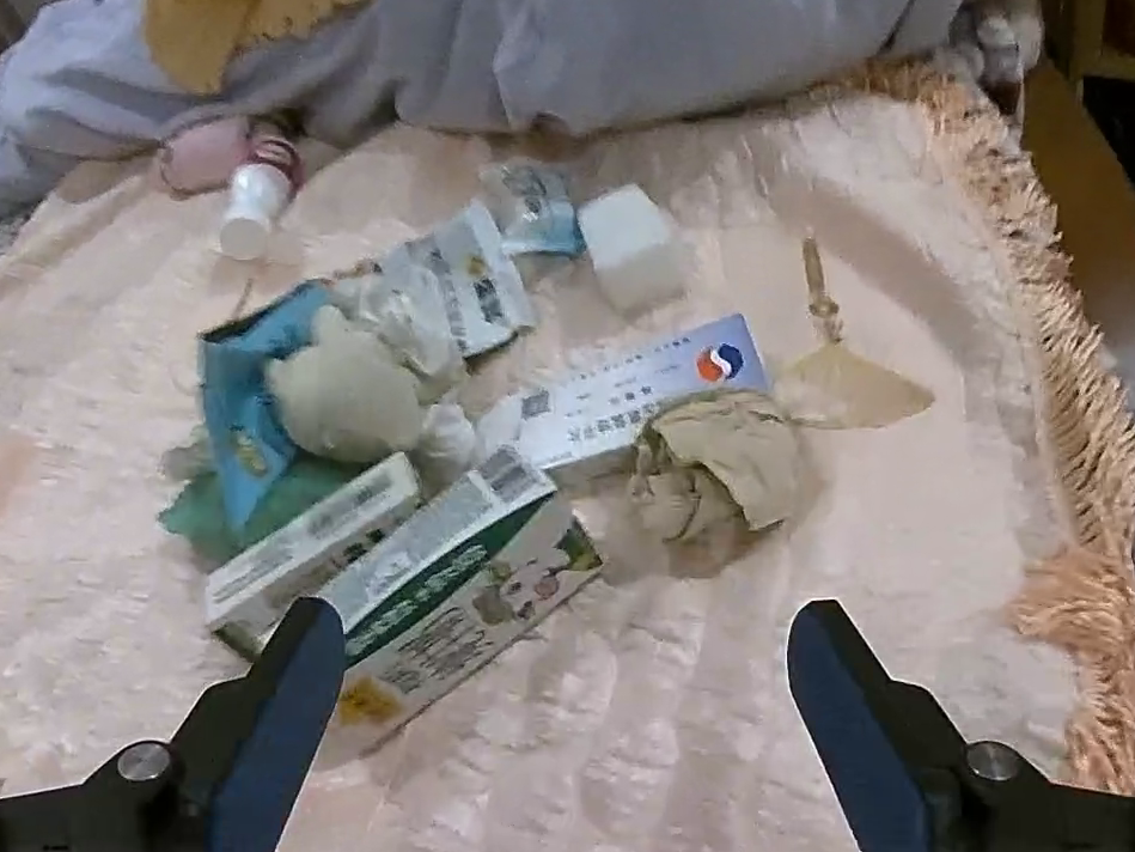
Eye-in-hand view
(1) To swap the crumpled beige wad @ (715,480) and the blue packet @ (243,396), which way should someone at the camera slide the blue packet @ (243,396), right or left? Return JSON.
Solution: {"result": "right"}
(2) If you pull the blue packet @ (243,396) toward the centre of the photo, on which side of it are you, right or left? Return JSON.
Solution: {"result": "right"}
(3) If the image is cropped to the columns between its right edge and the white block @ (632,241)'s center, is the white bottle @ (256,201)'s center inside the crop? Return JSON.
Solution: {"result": "no"}
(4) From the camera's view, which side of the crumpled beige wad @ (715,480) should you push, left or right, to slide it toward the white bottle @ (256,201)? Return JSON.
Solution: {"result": "right"}
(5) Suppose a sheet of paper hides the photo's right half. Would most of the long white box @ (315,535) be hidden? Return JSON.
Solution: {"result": "no"}
